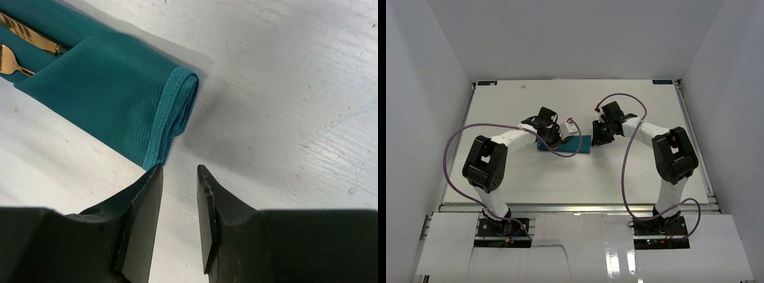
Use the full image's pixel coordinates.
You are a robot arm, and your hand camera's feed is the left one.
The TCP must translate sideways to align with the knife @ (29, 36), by 11.1 cm left.
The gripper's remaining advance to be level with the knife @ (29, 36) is 8.4 cm.
